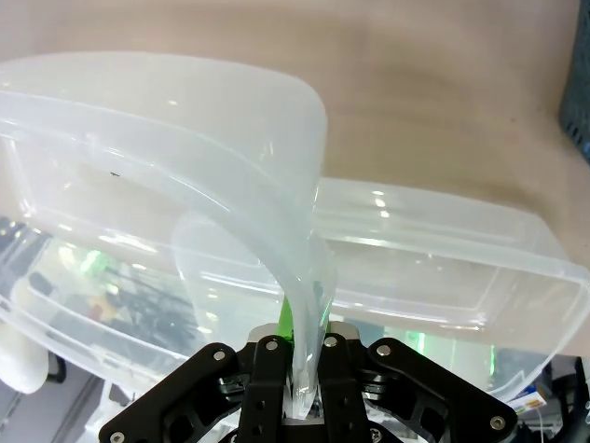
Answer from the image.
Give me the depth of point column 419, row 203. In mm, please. 276
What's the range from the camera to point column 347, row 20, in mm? 210
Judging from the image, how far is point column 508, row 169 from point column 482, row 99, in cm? 6.4
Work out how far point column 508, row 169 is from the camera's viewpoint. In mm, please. 238
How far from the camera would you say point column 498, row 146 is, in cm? 23.1
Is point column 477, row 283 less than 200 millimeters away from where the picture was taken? No.
